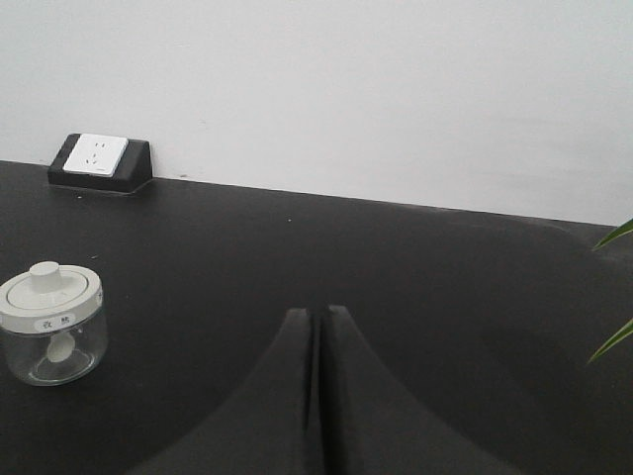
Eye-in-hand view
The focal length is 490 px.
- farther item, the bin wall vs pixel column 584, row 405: no bin wall in view
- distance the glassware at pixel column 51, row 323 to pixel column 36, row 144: 66 cm
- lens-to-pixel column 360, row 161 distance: 85 cm
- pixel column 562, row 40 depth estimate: 74 cm
